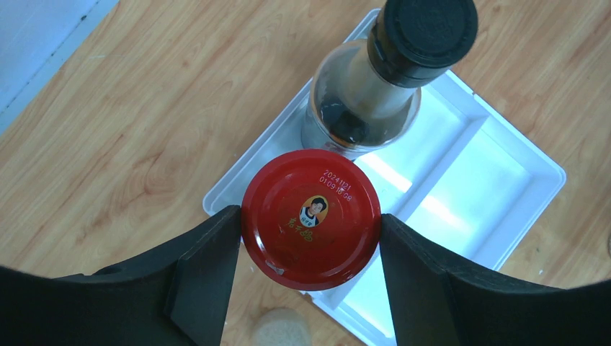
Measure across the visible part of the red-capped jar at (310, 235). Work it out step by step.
Real size ≈ 6.4 cm
Opposite edges: (310, 149), (310, 290)
Size in pixels = 290 - 149 = 141 px
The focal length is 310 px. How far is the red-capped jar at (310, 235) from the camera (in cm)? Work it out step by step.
Distance from the camera = focal length · real size / size in pixels = 310 · 6.4 / 141 = 14.1 cm
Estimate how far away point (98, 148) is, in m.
0.33
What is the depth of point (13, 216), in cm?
32.0
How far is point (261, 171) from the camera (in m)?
0.14
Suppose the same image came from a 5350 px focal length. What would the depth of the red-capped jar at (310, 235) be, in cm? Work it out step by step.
Distance from the camera = focal length · real size / size in pixels = 5350 · 6.4 / 141 = 242.8 cm
